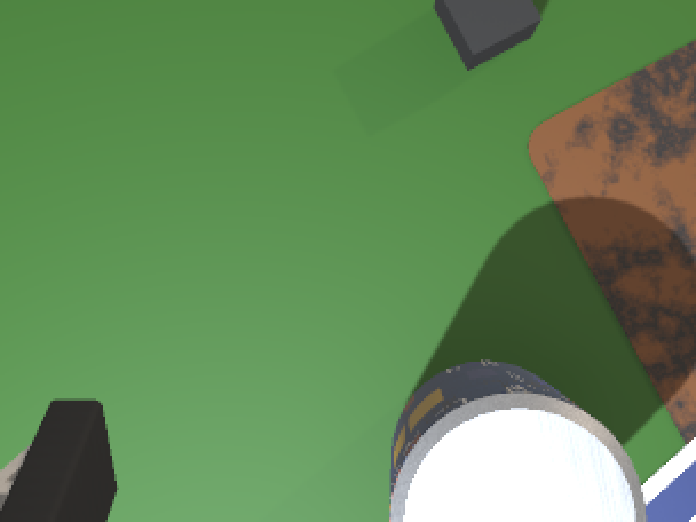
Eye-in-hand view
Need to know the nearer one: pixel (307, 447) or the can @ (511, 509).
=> The can @ (511, 509)
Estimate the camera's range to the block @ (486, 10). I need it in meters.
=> About 0.362 metres
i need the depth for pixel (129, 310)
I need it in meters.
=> About 0.396 metres
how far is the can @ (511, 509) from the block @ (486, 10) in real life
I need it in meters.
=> About 0.184 metres
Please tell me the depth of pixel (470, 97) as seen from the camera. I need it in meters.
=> About 0.391 metres
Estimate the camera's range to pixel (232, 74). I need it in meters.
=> About 0.395 metres
